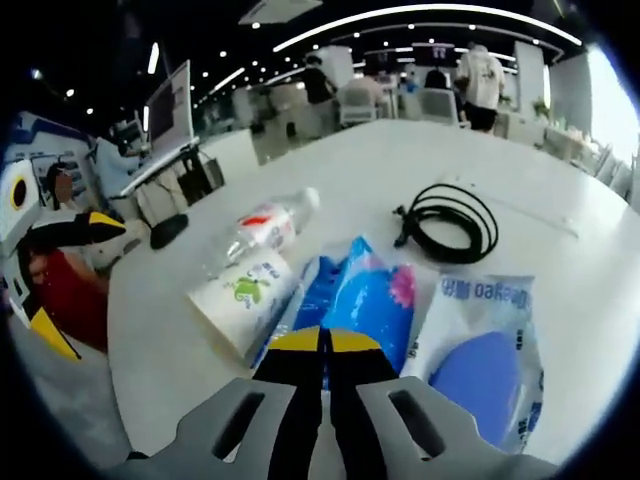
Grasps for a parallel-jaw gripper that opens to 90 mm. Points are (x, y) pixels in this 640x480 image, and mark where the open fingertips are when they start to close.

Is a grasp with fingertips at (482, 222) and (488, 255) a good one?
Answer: No

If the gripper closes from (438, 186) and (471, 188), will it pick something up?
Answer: No

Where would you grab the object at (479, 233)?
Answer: [[441, 220], [489, 219]]

